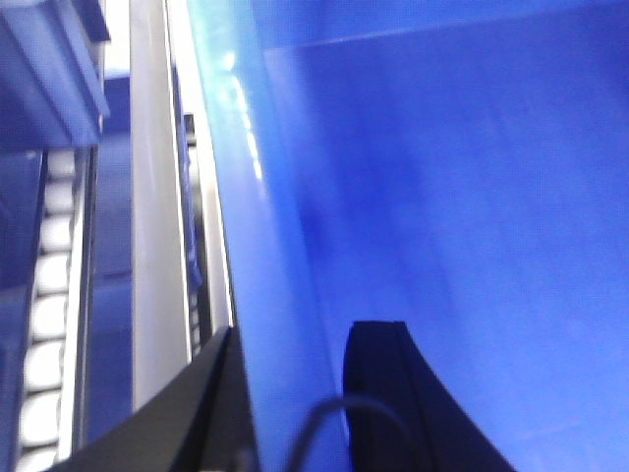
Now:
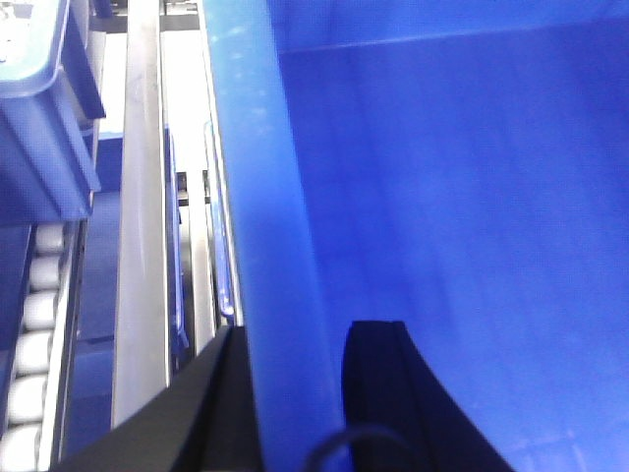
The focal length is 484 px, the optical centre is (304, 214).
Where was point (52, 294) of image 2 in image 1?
[67, 218]
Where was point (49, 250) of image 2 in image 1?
[62, 175]
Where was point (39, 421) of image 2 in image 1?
[62, 340]
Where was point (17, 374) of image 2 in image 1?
[37, 296]
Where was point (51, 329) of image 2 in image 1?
[68, 252]
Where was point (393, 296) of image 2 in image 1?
[411, 207]
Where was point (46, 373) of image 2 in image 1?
[66, 296]
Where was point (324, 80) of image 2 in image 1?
out of view
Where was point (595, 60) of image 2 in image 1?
out of view
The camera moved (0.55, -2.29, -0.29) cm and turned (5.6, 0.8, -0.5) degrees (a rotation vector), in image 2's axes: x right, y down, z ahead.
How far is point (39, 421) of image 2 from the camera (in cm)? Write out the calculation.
Same point in image 1: (62, 340)
Lens distortion: small
With the camera's turn undone = (62, 340) rotated by (-5.6, -0.8, 0.5) degrees = (44, 391)
Shift in y = 391 - 421 = -30 px
Pixels from centre = 391 - 214 = 177 px
Depth = (focal length × move down - pixels from centre × move ahead) / shift = (484 × (-2.29) - 177 × (-0.29)) / (-30) = (-1108.36 - (-51.33)) / (-30) = -1057.03 / (-30) = 35.2 cm
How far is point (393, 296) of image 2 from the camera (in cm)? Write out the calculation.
Same point in image 1: (411, 207)
Lens distortion: small
With the camera's turn undone = (411, 207) rotated by (-5.6, -0.8, 0.5) degrees = (404, 255)
Shift in y = 255 - 296 = -41 px
Pixels from centre = 255 - 214 = 41 px
Depth = (focal length × move down - pixels from centre × move ahead) / shift = (484 × (-2.29) - 41 × (-0.29)) / (-41) = (-1108.36 - (-11.89)) / (-41) = -1096.47 / (-41) = 26.7 cm
